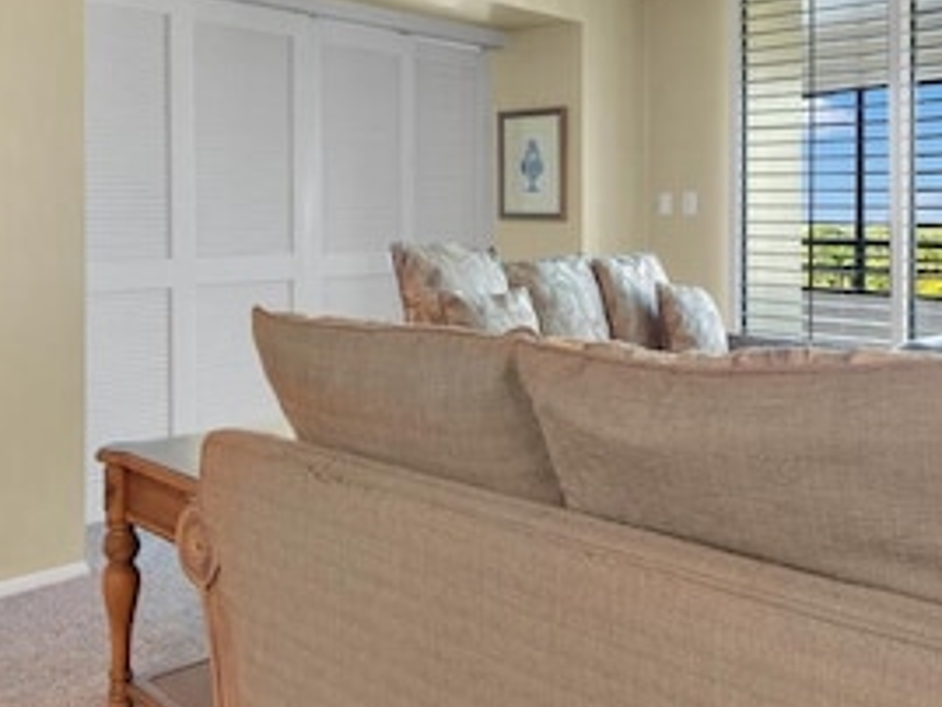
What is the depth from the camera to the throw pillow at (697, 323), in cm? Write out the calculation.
Opposite edges: (694, 285), (694, 353)
Actual span across the view: about 27.5 cm
Span in pixels = 353 - 285 = 68 px
Focal length: about 1120 px
Depth = focal length * actual span / span in pixels = 1120 * 27.5 / 68 = 452.9 cm
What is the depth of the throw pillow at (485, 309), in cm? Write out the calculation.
Opposite edges: (441, 312), (536, 312)
Actual span across the view: about 33.2 cm
Span in pixels = 536 - 441 = 95 px
Depth = focal length * actual span / span in pixels = 1120 * 33.2 / 95 = 391.4 cm
